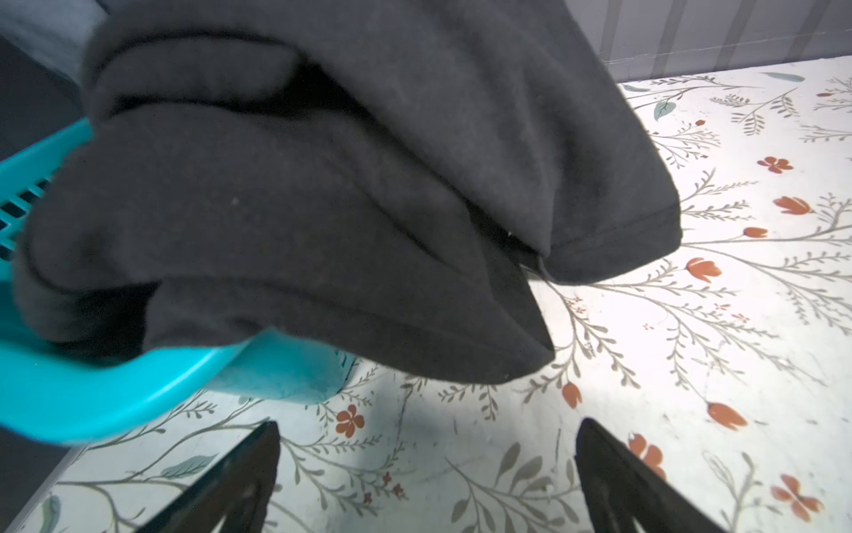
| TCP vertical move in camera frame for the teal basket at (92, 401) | Up |
